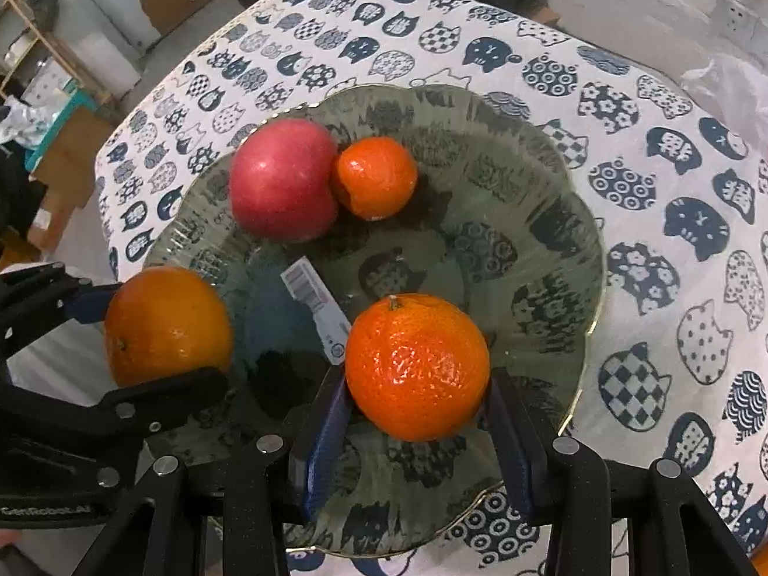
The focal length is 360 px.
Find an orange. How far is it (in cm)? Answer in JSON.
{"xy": [418, 366], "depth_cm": 9.6}
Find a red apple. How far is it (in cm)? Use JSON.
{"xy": [281, 195], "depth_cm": 16.4}
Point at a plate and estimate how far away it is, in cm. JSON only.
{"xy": [495, 234], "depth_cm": 19.1}
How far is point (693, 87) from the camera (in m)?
0.39
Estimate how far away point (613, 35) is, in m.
0.56
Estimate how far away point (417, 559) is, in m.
0.13
